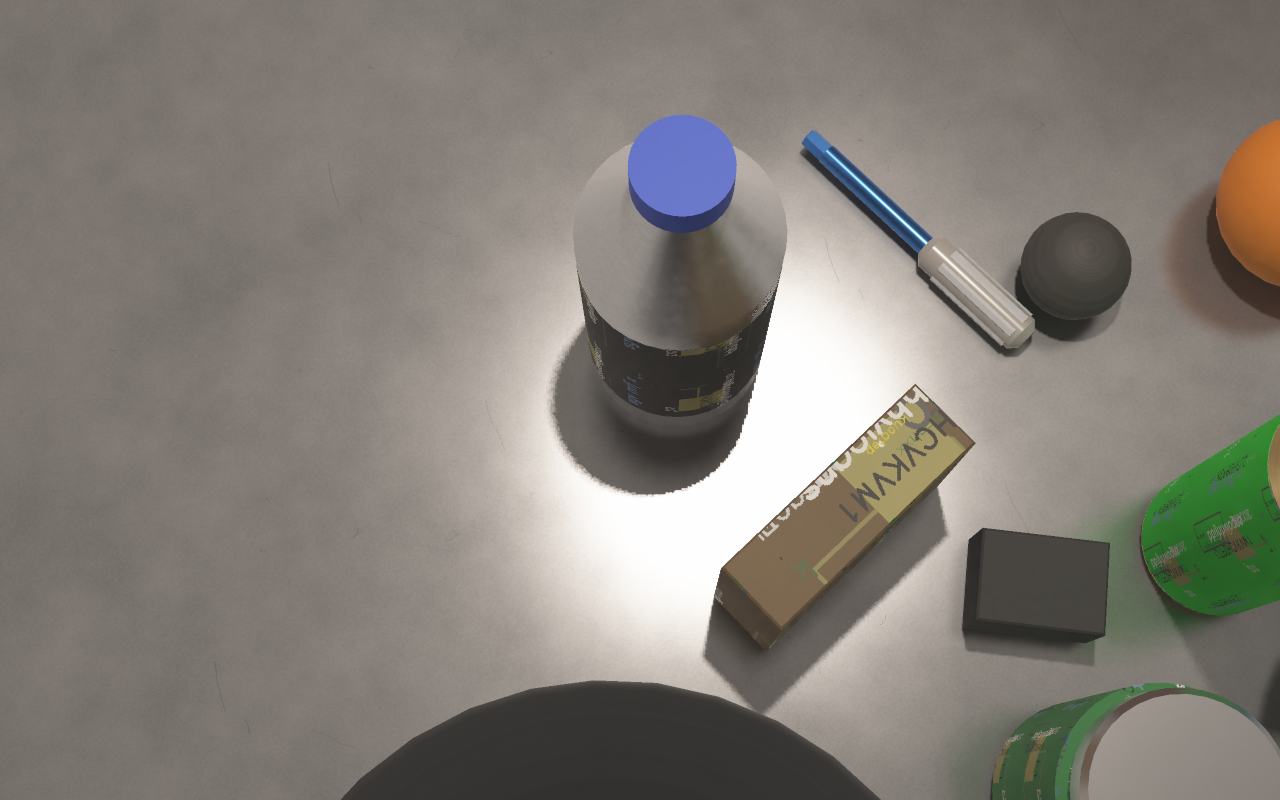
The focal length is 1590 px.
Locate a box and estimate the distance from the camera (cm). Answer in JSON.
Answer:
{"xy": [840, 517], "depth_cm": 51.4}

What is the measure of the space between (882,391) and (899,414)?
80 millimetres

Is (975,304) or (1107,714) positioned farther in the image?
(975,304)

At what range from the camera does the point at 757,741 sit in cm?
55.0

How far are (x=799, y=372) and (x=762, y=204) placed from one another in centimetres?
13.8

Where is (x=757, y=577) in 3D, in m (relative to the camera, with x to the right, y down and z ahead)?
(0.038, 0.057, 0.509)

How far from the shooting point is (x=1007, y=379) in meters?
0.60

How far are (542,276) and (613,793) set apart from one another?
19.6cm

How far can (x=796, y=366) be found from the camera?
0.60 m

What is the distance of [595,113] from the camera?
2.067 ft

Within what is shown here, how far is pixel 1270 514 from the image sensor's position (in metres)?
0.46

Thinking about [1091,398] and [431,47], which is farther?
[431,47]

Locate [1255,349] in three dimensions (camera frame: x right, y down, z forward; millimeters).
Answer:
(233, -19, 603)

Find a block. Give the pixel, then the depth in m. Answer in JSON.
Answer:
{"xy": [1036, 585], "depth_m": 0.554}

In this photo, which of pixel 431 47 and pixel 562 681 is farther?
pixel 431 47

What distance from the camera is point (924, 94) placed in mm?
630

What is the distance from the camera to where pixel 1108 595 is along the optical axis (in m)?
0.58

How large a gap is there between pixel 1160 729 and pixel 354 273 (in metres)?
0.34

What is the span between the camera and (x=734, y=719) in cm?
55.0
